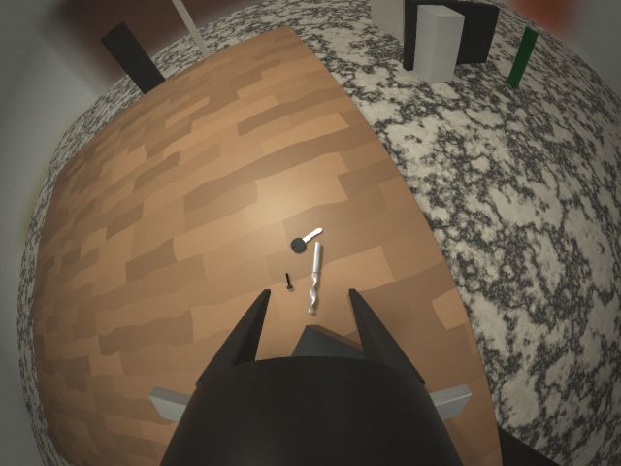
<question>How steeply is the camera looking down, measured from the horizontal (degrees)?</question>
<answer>~66°.</answer>
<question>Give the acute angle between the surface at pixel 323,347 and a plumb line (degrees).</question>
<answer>~90°.</answer>
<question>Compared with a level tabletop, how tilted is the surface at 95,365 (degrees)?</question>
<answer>~0°.</answer>
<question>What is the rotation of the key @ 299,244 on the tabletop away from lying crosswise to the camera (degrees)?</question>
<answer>~42°.</answer>
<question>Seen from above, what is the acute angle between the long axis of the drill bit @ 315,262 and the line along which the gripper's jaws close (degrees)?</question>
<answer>~84°.</answer>
